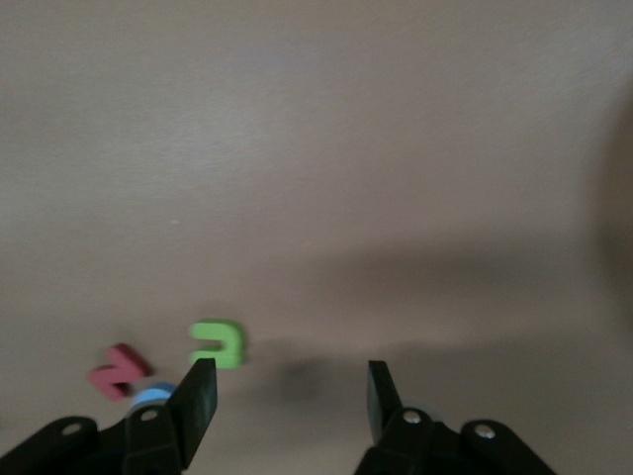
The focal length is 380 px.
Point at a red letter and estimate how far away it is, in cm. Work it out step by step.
Location: (119, 369)
Endpoints: (100, 391), (138, 353)
Size in the image = sqrt((138 - 100)^2 + (391 - 353)^2) = 54 px
Physical size ≈ 2.7 cm
Depth = focal length * physical size / size in the image = 380 * 2.7 / 54 = 19.0 cm
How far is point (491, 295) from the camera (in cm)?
18.7
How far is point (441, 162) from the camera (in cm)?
18.2
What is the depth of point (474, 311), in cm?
18.8
